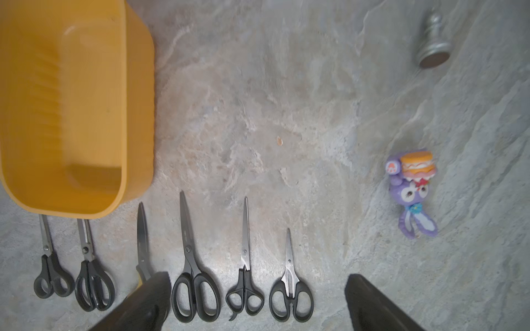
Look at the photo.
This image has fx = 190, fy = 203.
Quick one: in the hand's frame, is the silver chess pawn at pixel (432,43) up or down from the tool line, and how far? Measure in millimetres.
The up/down move of the end effector in its own frame that lines it up with the silver chess pawn at pixel (432,43) is 116mm up.
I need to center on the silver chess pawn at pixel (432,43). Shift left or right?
It's right for the silver chess pawn at pixel (432,43).
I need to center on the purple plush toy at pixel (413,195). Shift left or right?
It's right for the purple plush toy at pixel (413,195).
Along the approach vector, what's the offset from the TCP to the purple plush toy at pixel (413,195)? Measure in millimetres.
Roughly 109mm.
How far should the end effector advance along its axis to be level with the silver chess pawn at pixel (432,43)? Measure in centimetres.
Close to 16.5cm.
